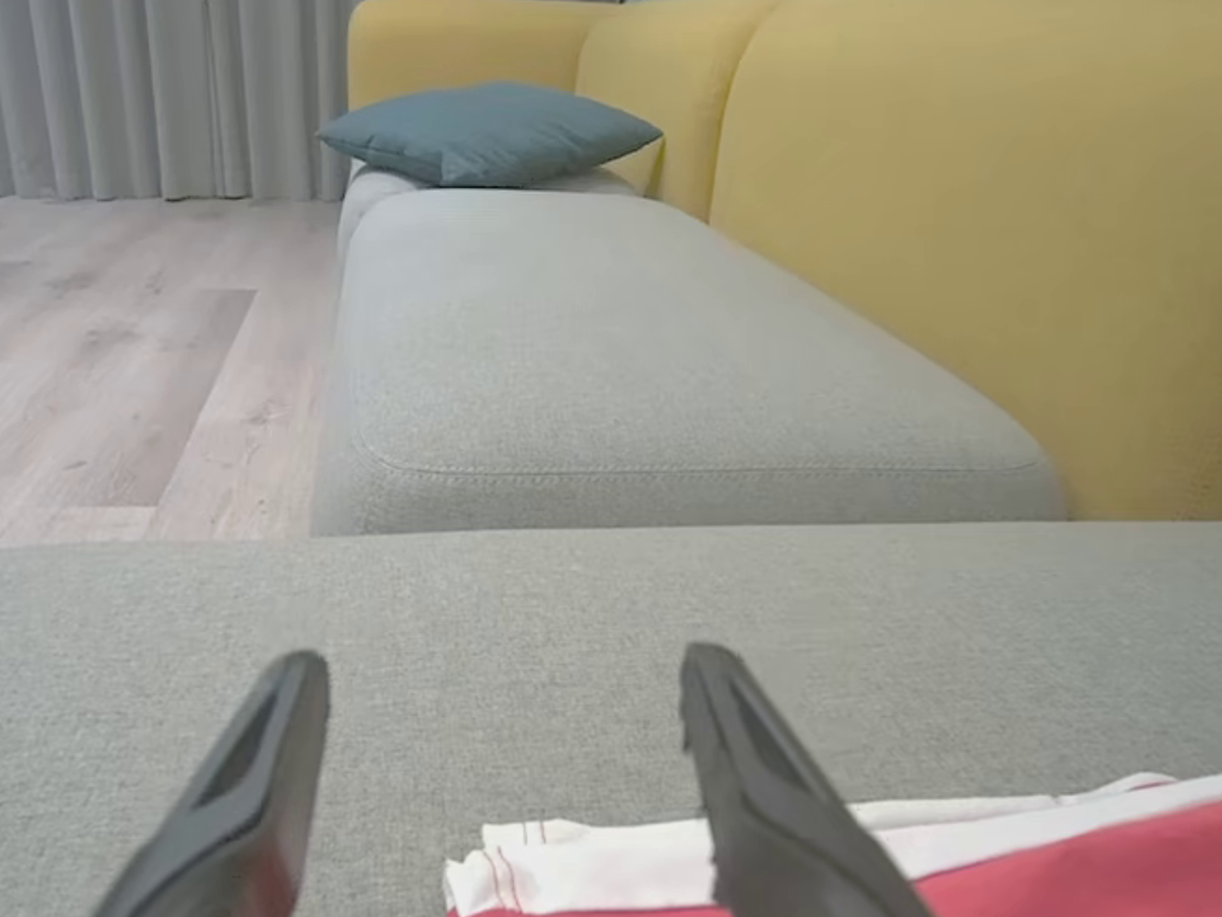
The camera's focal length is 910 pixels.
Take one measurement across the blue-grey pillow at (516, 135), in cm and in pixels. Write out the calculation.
Physical span ~ 64.8 cm
Opposite edges: (319, 135), (660, 135)
Span in the image = 660 - 319 = 341 px
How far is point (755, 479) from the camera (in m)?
0.631
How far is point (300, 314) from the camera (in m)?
2.139
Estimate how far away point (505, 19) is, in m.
2.507
